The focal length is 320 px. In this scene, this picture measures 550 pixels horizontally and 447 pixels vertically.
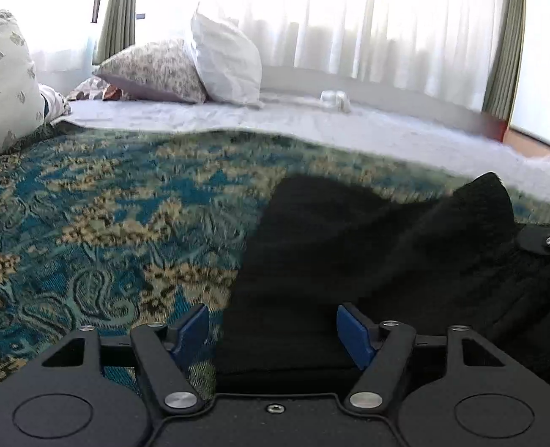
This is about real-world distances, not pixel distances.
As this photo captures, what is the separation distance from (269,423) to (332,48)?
1.72 meters

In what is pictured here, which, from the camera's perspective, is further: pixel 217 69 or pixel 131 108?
pixel 217 69

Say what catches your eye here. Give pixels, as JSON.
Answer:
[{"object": "light grey sheet", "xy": [319, 122]}]

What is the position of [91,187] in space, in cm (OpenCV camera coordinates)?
(-21.2, -4.3, 31.9)

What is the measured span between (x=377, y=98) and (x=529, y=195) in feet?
3.79

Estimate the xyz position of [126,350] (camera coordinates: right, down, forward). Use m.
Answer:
(-0.046, 0.039, 0.084)

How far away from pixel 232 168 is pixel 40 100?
0.50 metres

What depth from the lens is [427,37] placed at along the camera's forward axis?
53.99 inches

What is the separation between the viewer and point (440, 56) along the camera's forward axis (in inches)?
55.61

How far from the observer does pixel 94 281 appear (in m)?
0.19

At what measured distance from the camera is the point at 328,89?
154.6cm

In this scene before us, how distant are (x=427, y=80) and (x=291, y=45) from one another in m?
0.78

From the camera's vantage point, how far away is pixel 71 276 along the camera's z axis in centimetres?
18.9

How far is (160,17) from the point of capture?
1.37 m

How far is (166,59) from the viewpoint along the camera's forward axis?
3.079ft

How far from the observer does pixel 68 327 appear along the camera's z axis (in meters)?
0.15

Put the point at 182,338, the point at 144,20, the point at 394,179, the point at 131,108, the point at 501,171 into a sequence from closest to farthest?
the point at 182,338 → the point at 394,179 → the point at 501,171 → the point at 131,108 → the point at 144,20

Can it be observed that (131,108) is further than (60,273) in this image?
Yes
